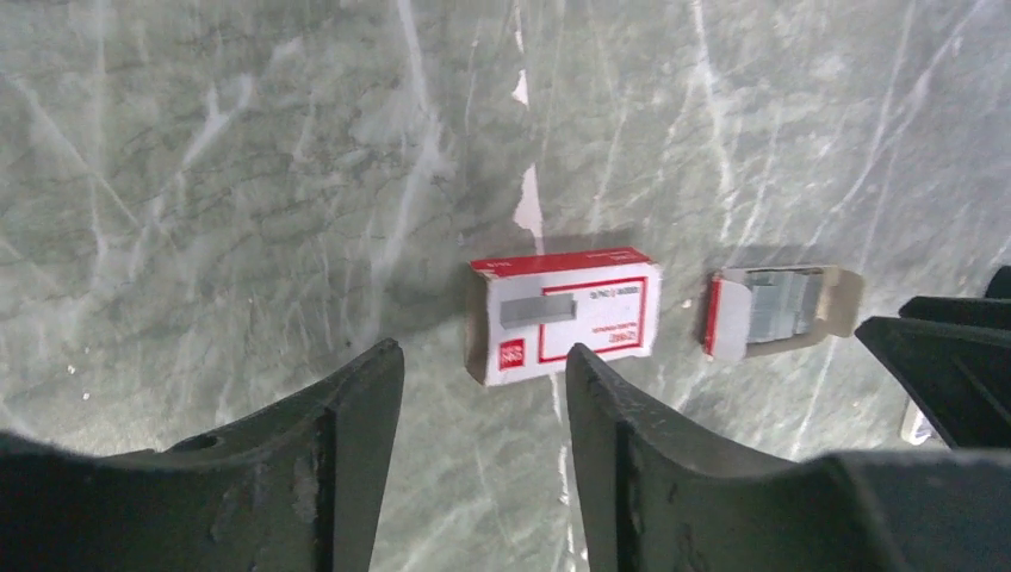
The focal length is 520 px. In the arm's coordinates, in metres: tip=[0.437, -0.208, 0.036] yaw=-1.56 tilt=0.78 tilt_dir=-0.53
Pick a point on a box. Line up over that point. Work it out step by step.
Box: at (552, 300)
Spot straight below the gripper: (450, 324)
Gap right in the image ≈ 0.030 m
Gap up in the image ≈ 0.009 m
Image right, in the arm's axes = (cos(yaw), sin(yaw)) = (cos(-1.56), sin(-1.56)) = (0.011, -1.000)
Image up, in the arm's axes = (-sin(yaw), cos(yaw)) = (1.000, 0.011)
Move = gap right * image right + gap up * image up = 0.030 * (0.011, -1.000) + 0.009 * (1.000, 0.011) = (0.009, -0.030) m
Goal = tip + move = (0.437, -0.208) + (0.009, -0.030) = (0.446, -0.238) m
Distance to move = sqrt(0.009^2 + (-0.030)^2) = 0.031 m
Already lined up (within 0.02 m)? 0.031 >= 0.02, so no
